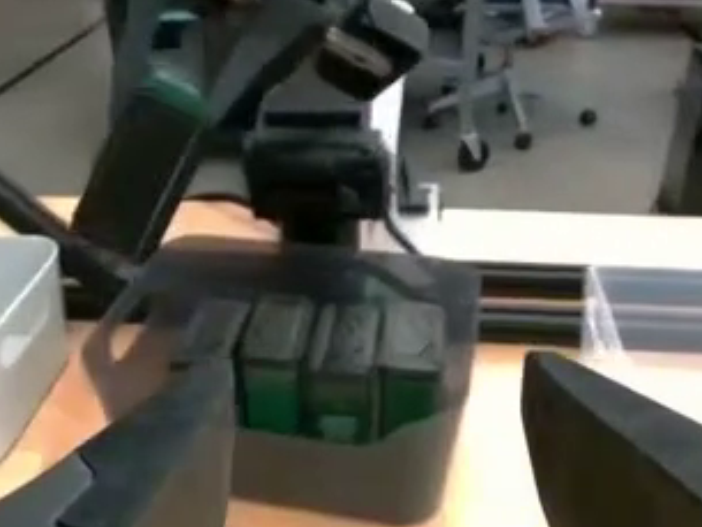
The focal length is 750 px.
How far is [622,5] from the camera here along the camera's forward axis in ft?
13.81

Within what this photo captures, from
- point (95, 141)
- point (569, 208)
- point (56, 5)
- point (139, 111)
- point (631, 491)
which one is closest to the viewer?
point (631, 491)

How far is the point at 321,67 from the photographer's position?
34.8cm

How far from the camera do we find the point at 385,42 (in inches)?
12.87

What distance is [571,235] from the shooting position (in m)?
0.62

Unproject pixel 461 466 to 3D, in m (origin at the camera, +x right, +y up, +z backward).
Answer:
(0.060, -0.111, -0.414)

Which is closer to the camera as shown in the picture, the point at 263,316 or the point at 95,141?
the point at 263,316

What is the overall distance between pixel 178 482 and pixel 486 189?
2.58 m

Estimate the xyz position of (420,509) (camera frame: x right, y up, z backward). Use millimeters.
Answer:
(34, -122, -372)

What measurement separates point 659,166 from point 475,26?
82.5cm

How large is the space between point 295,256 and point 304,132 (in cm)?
7.5

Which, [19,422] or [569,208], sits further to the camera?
[569,208]

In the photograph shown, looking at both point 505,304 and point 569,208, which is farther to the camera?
point 569,208

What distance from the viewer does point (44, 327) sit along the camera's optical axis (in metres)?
0.44

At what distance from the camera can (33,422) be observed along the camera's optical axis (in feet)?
1.45

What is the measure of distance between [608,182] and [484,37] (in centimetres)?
74.4

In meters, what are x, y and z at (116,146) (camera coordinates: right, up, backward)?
(-0.077, 0.039, -0.240)

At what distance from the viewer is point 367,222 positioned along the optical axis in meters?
0.48

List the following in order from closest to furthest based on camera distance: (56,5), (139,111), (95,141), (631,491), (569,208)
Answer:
(631,491), (139,111), (569,208), (95,141), (56,5)

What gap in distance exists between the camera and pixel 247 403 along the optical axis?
36.8cm

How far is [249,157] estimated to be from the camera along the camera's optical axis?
1.453 ft

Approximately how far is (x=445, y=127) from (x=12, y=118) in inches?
72.18

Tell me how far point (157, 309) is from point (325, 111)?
0.498 ft
